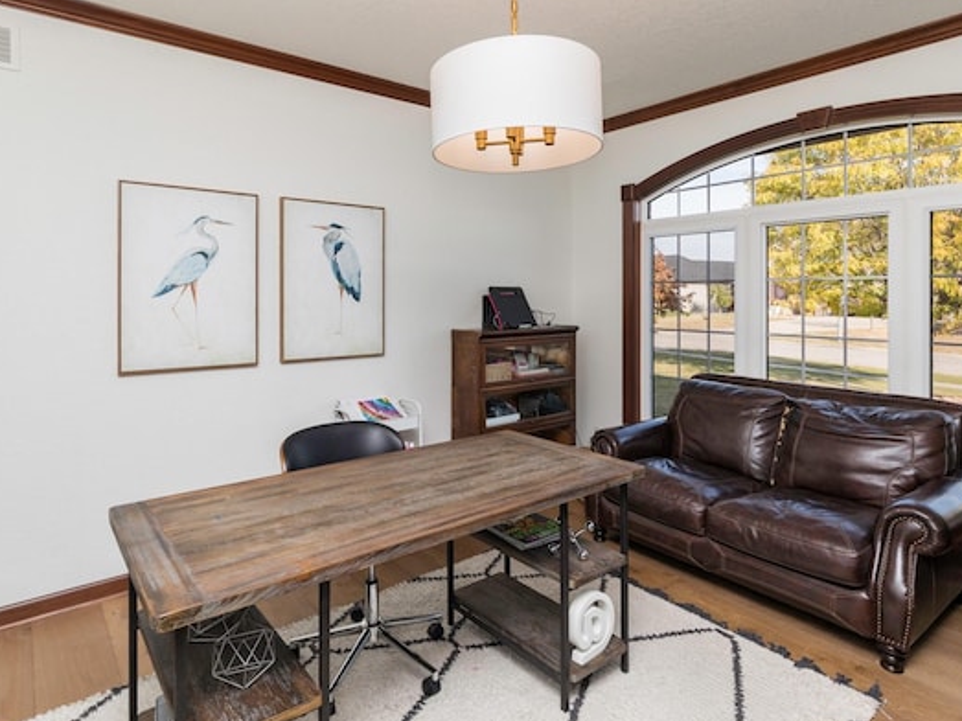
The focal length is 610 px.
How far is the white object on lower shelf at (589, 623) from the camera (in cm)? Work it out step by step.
Edge pixels: (588, 590), (588, 663)
True size ~ 24.9 cm
Size in pixels = 663 - 590 = 73 px
Distance = focal length * true size / size in pixels = 610 * 24.9 / 73 = 208.1 cm
